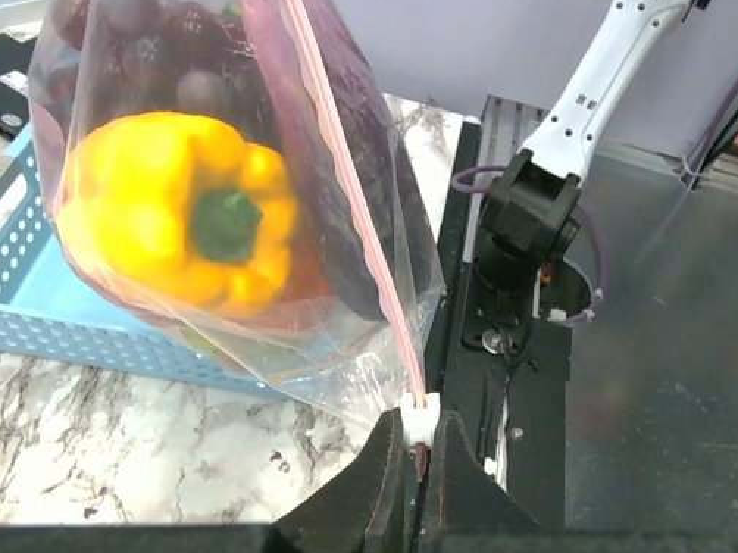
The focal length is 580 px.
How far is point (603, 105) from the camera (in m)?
0.49
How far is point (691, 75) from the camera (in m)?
0.71
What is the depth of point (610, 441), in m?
0.55
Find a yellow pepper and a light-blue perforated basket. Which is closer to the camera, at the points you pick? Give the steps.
Yellow pepper: at (178, 206), depth ≈ 18.7 cm
Light-blue perforated basket: at (87, 331), depth ≈ 41.6 cm
Comparison: 18.7 < 41.6
Closer: yellow pepper
